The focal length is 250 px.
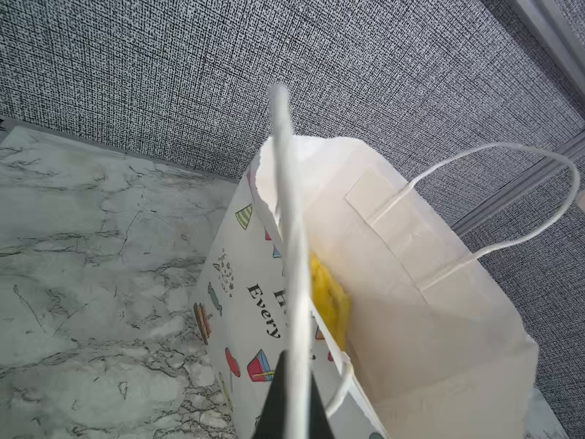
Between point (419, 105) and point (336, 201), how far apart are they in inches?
15.02

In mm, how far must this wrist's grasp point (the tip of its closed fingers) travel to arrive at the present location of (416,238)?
180

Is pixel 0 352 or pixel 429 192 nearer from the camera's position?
pixel 0 352

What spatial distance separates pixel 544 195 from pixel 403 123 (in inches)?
20.07

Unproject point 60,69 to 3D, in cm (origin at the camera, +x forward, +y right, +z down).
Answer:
(35.2, -33.5, -20.2)

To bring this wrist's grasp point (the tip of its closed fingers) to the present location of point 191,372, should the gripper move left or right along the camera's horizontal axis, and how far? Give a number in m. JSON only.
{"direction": "left", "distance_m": 0.115}

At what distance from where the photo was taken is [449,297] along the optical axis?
21.9 centimetres

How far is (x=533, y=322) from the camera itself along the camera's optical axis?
2.180 feet

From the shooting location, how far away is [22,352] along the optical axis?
22.6 cm

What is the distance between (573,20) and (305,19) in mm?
458

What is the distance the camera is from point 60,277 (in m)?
0.27

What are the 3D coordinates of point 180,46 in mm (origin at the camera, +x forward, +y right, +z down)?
(363, -166, -239)

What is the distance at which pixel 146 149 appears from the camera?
454 millimetres

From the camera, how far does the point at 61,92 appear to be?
1.212ft

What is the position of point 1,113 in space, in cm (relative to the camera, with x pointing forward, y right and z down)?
(36.9, -44.2, -15.0)

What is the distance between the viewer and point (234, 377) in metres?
0.24

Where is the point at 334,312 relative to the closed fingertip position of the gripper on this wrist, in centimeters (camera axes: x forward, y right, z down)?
(18.7, 5.0, 4.7)

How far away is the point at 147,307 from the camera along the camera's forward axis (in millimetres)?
298

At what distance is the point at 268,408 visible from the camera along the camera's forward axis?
2.54 inches

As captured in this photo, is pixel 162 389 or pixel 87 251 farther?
pixel 87 251

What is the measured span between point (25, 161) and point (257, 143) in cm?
34.4

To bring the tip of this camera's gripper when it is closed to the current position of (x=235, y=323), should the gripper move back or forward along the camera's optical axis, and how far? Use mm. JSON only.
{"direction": "forward", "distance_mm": 127}

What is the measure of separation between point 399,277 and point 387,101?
1.219 feet

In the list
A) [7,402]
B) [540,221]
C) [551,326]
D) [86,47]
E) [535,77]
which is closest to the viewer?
[7,402]

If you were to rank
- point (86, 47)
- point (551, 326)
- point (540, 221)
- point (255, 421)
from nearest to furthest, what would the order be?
point (255, 421) < point (86, 47) < point (551, 326) < point (540, 221)

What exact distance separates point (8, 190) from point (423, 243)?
0.48m

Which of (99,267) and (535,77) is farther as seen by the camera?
(535,77)
